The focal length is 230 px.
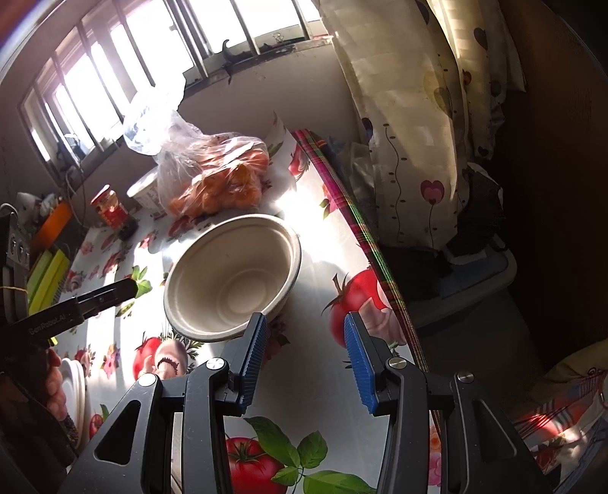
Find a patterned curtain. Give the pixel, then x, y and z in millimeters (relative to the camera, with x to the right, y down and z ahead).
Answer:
[410,125], at (162, -200, 285)

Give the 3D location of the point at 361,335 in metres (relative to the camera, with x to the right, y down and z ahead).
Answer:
(0.026, 0.034, 0.097)

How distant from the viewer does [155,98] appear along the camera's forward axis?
21.4cm

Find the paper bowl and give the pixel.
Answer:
(234, 276)

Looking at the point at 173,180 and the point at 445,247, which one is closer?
the point at 173,180

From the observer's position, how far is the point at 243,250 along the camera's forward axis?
0.236 metres

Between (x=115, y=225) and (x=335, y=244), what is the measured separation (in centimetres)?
51.9

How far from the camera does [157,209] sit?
431 mm

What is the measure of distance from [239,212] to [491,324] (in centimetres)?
83.6

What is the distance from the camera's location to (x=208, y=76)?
43.0 cm

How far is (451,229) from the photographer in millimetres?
343

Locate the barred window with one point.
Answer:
[125,68]

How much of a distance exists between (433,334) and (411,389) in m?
0.727

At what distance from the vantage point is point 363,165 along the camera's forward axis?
0.543 m

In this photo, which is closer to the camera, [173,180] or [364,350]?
[364,350]

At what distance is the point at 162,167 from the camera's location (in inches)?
13.22

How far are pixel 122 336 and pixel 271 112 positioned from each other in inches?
22.58

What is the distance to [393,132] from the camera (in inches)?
12.20

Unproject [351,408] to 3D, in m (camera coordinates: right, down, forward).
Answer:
(0.033, 0.104, 0.135)

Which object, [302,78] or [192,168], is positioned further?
[302,78]
